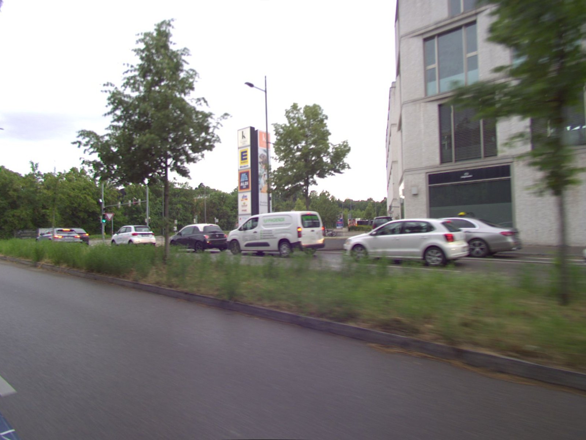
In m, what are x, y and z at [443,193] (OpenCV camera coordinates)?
(8.27, -1.45, 20.82)

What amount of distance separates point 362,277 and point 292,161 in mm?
13055

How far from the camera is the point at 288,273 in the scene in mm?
8235

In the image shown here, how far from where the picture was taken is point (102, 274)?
9.81m

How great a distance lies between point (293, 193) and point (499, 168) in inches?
409

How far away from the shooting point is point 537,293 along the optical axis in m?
5.33

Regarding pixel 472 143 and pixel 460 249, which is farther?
pixel 472 143

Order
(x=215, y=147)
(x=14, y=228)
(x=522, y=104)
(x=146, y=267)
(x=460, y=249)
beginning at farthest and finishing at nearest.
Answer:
(x=14, y=228), (x=460, y=249), (x=215, y=147), (x=146, y=267), (x=522, y=104)

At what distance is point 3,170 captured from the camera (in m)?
61.2

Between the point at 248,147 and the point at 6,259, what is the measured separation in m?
19.7

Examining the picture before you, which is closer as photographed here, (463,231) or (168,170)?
(168,170)

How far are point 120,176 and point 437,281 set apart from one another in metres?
8.01

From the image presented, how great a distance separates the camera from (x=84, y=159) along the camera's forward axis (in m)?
9.47

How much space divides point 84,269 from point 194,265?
4.48 metres

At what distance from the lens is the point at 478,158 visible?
2017 centimetres

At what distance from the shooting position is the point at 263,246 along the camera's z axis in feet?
49.6

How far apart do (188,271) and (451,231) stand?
759 cm

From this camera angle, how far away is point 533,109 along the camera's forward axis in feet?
16.0

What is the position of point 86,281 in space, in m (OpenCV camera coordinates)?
(-5.82, 1.69, 9.92)

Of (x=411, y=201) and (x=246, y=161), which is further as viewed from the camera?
(x=246, y=161)

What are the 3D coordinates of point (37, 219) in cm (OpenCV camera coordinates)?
(-4418, -4, 6028)

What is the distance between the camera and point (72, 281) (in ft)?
32.7

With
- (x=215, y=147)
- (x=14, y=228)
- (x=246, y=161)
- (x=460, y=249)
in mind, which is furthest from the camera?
(x=14, y=228)
